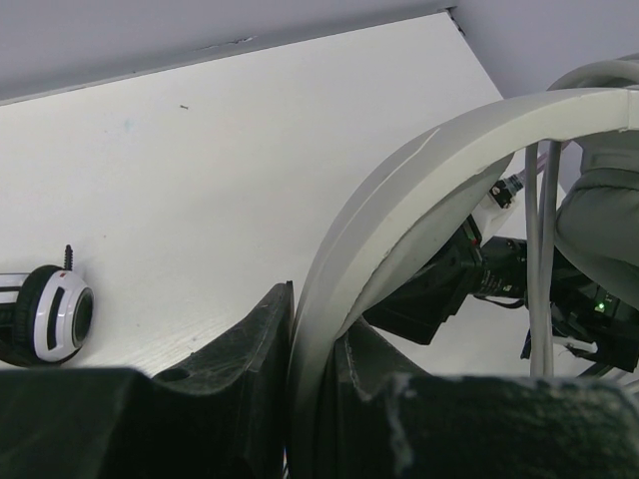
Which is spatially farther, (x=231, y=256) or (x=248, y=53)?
(x=248, y=53)

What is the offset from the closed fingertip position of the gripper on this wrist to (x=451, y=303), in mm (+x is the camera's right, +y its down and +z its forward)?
(111, 35, 204)

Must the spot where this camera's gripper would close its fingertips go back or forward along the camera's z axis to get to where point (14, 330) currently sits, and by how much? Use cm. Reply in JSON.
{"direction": "forward", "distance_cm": 27.2}

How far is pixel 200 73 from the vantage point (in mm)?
680

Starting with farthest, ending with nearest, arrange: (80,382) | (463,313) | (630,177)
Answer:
(463,313) → (630,177) → (80,382)

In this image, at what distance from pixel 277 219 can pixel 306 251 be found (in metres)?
0.063

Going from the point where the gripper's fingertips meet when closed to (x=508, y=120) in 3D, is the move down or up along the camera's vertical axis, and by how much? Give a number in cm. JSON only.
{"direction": "up", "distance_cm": 4.5}

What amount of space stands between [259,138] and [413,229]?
0.597 meters

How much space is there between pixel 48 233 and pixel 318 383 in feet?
1.851

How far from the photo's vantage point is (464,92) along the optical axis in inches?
31.77

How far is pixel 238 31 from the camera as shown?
69.9 cm

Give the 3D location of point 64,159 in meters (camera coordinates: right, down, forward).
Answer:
(-0.341, -0.107, 0.582)

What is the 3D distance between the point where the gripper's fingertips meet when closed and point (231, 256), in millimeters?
459

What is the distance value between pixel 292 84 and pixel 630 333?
0.580 meters

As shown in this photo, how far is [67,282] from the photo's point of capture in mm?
455

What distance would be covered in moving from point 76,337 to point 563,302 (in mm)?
482

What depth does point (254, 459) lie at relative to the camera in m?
0.070

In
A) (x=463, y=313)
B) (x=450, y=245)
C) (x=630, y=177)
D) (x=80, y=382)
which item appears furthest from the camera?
(x=463, y=313)

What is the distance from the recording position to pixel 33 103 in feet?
1.963

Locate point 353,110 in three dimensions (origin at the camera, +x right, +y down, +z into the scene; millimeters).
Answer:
(58, -217, 728)

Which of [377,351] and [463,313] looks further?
[463,313]

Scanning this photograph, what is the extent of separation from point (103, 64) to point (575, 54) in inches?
30.04

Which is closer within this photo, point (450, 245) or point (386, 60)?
point (450, 245)

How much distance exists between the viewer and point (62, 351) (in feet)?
1.480

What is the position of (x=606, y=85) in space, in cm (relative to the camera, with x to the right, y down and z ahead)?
(7.7, -4.2, 11.4)

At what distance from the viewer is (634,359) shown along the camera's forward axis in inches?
14.19

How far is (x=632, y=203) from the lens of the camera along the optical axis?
0.123 m
